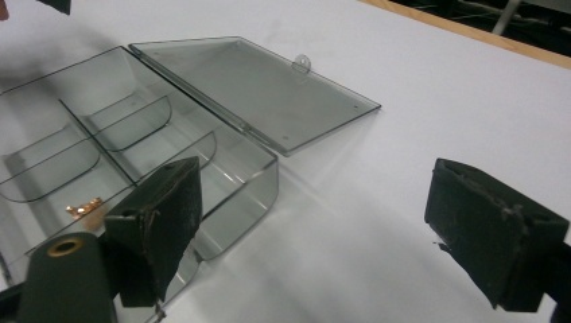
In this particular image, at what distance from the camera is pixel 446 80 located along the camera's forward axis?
0.277 meters

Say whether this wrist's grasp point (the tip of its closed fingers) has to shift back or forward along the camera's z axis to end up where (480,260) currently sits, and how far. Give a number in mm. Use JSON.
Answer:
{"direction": "back", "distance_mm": 40}

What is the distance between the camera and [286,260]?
0.167m

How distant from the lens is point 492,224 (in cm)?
6.8

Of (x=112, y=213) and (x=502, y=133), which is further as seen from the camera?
(x=502, y=133)

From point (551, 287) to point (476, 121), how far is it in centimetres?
21.3

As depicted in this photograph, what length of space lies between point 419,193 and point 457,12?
6.224ft

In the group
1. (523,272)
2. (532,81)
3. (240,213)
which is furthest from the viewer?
(532,81)

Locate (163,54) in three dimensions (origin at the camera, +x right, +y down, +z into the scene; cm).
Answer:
(-13.0, -11.6, 31.3)

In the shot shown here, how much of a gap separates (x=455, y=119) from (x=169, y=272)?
24.9 centimetres

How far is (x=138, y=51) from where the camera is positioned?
0.762 ft

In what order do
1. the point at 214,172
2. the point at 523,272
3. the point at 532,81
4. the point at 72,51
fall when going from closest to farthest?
1. the point at 523,272
2. the point at 214,172
3. the point at 532,81
4. the point at 72,51

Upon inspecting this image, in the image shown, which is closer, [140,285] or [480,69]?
[140,285]

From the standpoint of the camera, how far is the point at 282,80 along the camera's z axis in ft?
0.919

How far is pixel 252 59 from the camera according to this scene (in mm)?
303

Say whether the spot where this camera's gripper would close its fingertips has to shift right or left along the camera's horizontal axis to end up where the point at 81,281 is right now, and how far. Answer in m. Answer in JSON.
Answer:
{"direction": "left", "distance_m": 0.046}

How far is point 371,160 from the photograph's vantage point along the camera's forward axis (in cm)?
21.4

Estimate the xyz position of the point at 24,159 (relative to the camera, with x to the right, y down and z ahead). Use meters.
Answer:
(-0.194, -0.002, 0.216)

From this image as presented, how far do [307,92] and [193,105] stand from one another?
11.2cm

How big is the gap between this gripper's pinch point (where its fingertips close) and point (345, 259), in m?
0.076

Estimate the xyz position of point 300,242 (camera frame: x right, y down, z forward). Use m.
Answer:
(0.010, 0.048, 0.173)

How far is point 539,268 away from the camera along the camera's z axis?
6.3 centimetres

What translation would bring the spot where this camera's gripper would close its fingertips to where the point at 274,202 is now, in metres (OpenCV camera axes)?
(-0.016, 0.018, 0.078)

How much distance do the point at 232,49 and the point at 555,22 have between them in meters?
2.003

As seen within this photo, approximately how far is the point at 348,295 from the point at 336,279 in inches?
0.40

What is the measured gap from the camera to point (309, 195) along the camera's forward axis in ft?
0.638

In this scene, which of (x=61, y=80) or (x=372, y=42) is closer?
(x=61, y=80)
